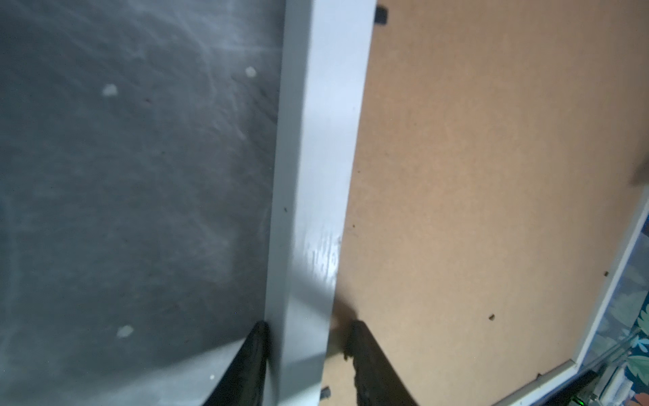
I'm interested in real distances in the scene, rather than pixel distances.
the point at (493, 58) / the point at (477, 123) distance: 1.0 inches
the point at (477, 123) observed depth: 3.9 inches
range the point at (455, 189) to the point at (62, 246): 5.8 inches
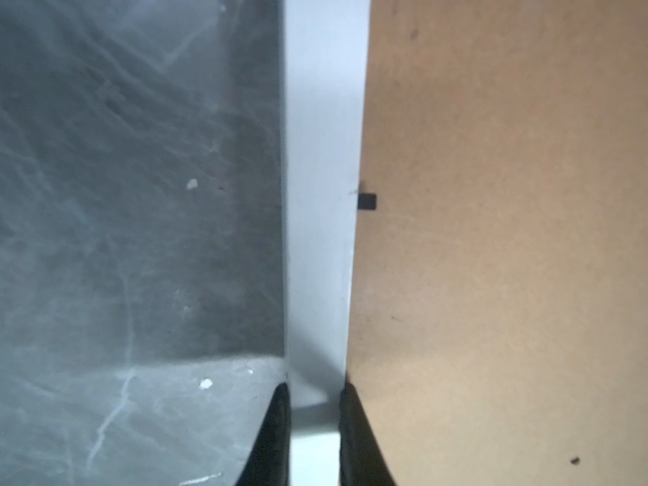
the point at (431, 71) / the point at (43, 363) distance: 6.2 inches
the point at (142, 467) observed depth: 4.5 inches
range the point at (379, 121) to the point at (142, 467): 6.3 inches
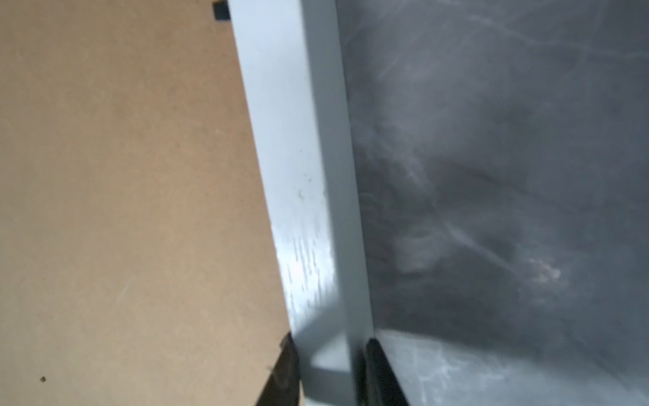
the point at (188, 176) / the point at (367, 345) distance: 3.5 inches
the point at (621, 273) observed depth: 2.9 inches
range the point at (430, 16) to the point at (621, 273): 3.1 inches
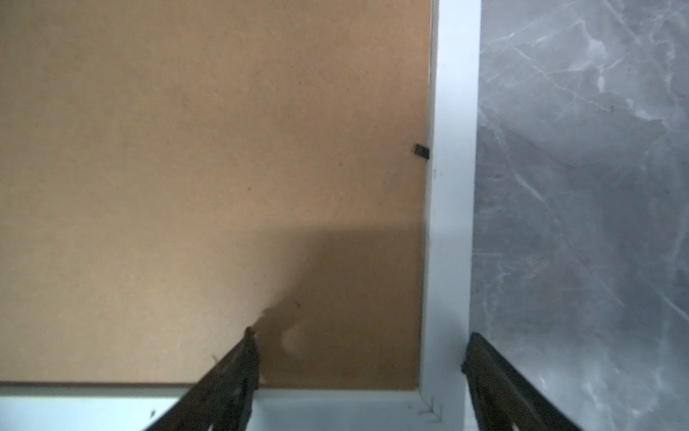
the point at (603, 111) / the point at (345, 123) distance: 5.3 inches
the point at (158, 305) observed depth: 3.7 inches
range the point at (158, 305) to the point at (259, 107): 3.3 inches
